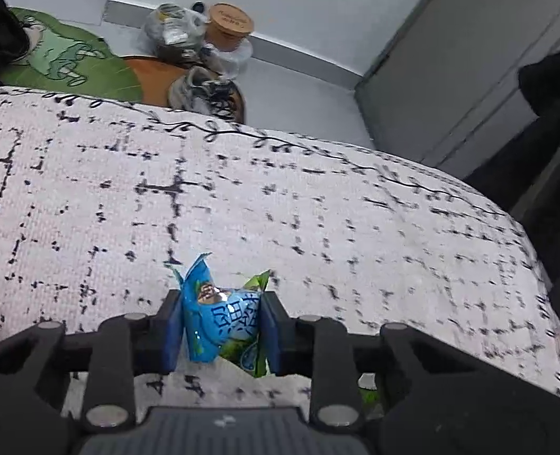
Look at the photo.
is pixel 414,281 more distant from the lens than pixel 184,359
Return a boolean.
true
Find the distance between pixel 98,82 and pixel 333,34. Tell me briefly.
About 31.1 inches, straight-line.
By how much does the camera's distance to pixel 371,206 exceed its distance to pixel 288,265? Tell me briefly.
By about 1.9 inches.
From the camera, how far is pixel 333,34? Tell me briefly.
47.6 inches from the camera.
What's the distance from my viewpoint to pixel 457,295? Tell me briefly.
Maybe 11.4 inches.
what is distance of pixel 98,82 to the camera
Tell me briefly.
Depth: 32.8 inches.
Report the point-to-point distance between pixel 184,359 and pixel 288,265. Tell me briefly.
Approximately 3.3 inches.
